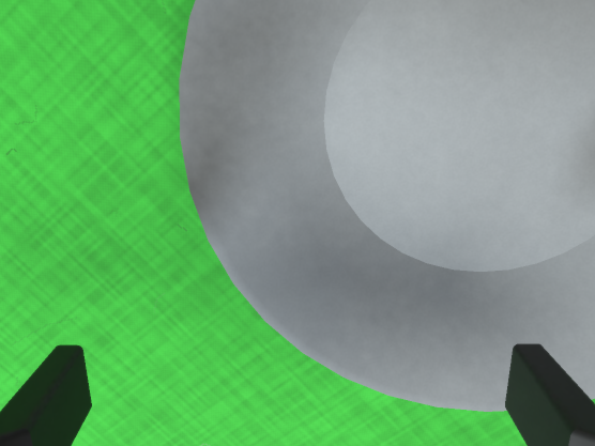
The TCP must translate sideways to align with the spot at (464, 307), by two inches right.
Counting only the direction the gripper points, the spot at (350, 445) is ahead of the jaw tips by two inches.
To center on the plate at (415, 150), the arm must translate right.
